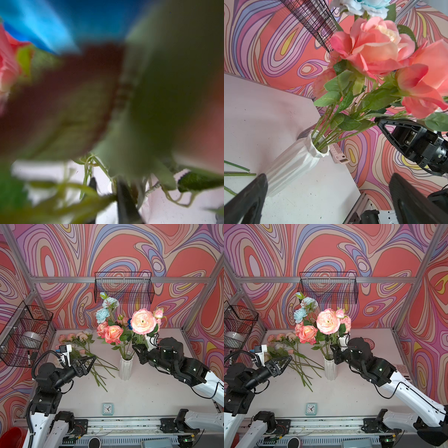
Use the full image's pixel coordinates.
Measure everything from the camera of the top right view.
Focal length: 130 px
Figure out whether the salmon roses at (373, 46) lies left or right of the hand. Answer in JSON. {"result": "right"}
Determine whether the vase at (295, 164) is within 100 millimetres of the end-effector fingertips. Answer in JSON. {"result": false}
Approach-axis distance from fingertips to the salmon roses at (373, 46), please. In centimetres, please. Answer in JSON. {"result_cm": 8.1}
